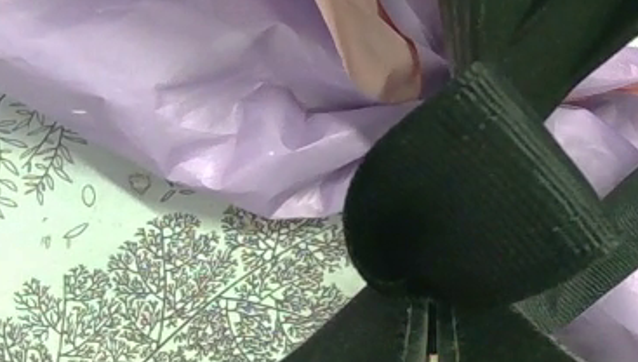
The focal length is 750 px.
Is pixel (99, 2) less than 340 mm out from the lens?

yes

Is pixel (13, 220) less than 110 mm out from the lens?

no

Is pixel (37, 242) less than 400 mm out from the lens?

yes

